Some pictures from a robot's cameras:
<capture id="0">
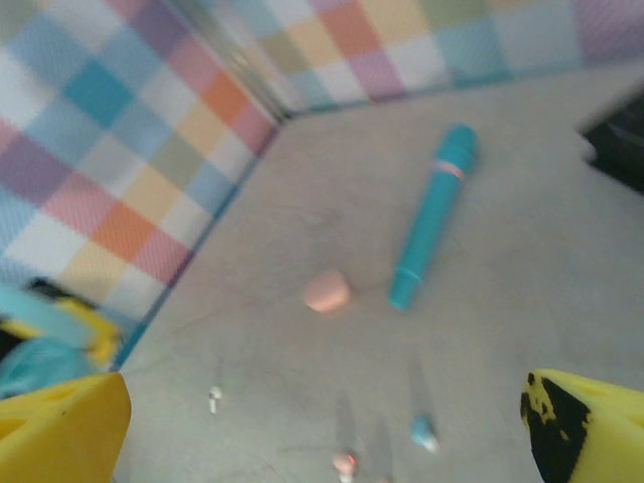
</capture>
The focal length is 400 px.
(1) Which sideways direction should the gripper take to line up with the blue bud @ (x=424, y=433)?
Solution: Right
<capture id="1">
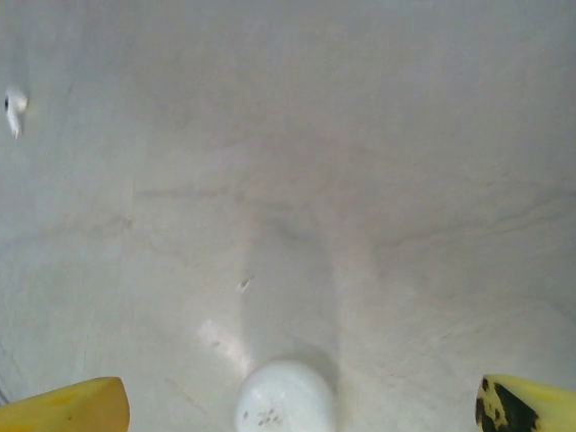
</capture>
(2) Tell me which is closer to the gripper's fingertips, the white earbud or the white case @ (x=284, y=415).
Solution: The white case
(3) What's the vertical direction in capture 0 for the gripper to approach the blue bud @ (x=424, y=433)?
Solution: Down
